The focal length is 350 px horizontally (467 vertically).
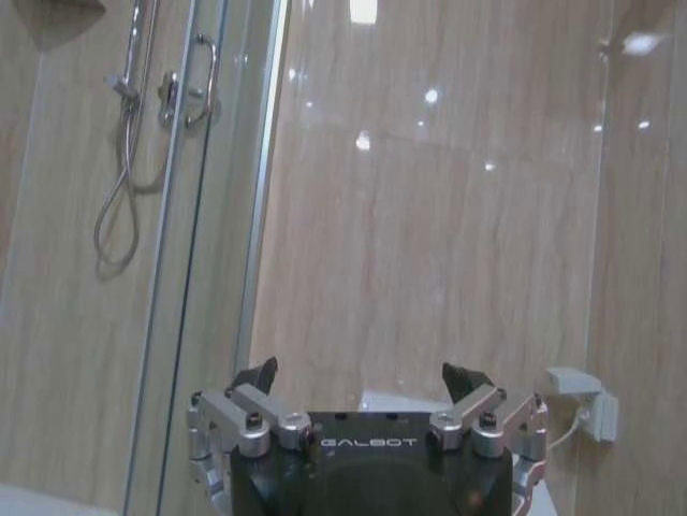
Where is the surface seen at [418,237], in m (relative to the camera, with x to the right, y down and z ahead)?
(0.211, -0.058, 1.010)

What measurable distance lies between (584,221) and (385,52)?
0.691m

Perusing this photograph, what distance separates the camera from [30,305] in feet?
3.351

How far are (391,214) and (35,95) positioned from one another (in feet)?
3.707

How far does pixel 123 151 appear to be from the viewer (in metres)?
1.065

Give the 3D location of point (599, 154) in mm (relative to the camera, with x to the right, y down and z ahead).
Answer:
(750, -242, 1017)

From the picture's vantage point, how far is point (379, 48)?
3.474ft

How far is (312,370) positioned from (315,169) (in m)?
0.436

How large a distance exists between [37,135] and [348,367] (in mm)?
1084

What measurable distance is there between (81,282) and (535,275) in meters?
1.318

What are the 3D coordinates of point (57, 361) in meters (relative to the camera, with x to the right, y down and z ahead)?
(-0.822, 0.210, 1.003)

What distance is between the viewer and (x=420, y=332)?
38.47 inches

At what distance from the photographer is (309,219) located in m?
1.022

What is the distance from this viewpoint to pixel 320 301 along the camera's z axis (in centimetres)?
99.5

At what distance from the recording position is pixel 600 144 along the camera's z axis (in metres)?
1.019

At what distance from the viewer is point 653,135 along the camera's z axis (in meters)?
0.901

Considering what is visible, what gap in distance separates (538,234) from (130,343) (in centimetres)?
119.9

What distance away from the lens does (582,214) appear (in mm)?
1003
